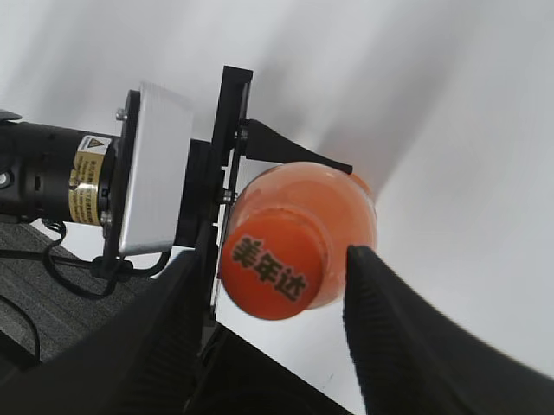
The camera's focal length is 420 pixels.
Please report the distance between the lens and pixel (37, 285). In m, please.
1.26
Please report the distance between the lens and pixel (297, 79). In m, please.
0.35
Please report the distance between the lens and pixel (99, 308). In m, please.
1.20
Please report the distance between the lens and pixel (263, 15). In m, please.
0.35
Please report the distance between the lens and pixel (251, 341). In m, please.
0.37
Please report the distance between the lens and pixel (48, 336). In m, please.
1.25
